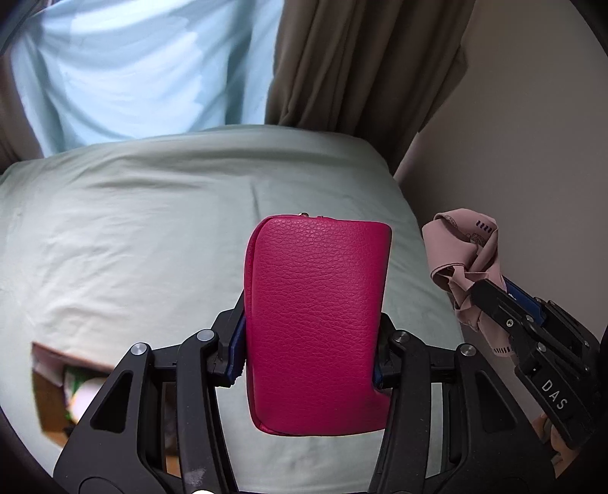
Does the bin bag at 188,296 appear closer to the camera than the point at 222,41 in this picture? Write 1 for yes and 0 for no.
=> Can't see any bin bag
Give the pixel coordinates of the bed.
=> 152,236
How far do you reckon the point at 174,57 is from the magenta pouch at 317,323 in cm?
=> 84.1 centimetres
